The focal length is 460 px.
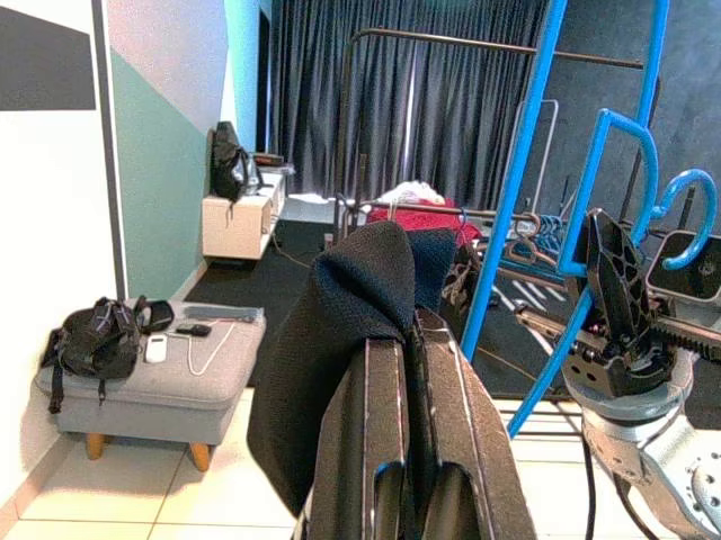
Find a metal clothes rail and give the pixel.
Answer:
(496, 44)

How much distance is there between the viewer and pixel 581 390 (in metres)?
0.28

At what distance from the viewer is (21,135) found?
97.0 cm

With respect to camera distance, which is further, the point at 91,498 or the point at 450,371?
the point at 91,498

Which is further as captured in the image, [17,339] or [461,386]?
[17,339]

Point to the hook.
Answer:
(709, 205)

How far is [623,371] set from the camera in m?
0.26

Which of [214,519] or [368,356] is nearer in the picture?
[368,356]

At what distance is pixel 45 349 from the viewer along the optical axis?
107.9 cm

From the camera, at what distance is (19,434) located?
40.01 inches

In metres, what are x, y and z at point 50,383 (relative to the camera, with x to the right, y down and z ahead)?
(-0.715, 0.260, 1.042)

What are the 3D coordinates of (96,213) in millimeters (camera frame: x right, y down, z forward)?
(-742, -156, 1269)

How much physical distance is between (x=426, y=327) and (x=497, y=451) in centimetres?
2.7

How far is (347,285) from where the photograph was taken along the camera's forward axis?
0.10m

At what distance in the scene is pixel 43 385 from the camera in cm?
104.8

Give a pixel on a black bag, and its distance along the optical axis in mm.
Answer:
(97,338), 1047 mm

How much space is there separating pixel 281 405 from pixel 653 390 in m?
0.25

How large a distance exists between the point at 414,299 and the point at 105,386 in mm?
1163

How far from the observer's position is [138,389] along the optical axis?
3.498ft

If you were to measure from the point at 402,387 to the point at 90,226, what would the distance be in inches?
55.14
